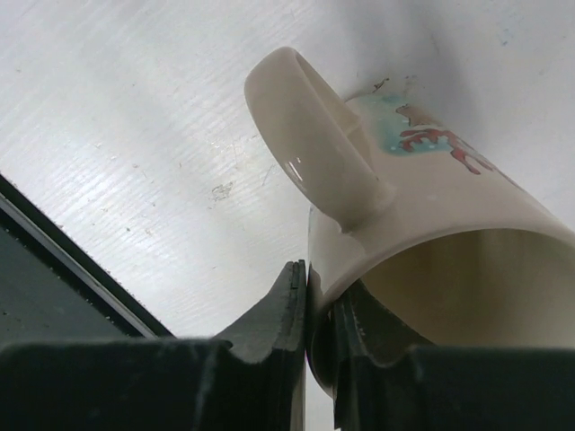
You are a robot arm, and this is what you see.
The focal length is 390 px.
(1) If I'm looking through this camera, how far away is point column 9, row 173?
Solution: Around 26.3 cm.
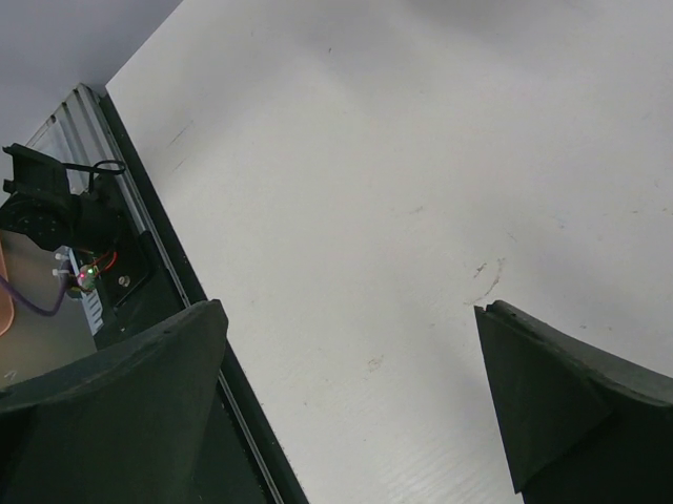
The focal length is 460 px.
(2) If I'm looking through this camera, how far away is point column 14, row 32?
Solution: Around 64.8 cm.
